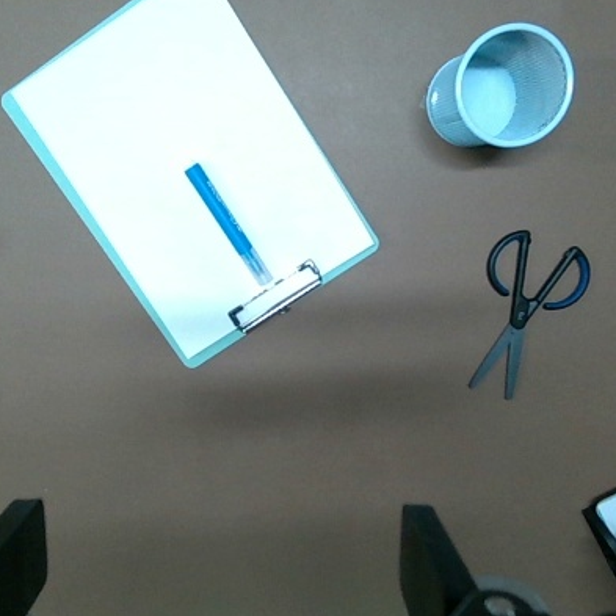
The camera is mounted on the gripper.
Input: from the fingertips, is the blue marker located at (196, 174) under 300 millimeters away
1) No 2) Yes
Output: 1
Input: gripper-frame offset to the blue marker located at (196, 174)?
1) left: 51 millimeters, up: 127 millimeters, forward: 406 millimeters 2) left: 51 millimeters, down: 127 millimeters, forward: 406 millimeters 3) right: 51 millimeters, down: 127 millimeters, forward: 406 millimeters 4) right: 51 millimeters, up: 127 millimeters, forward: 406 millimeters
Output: 1
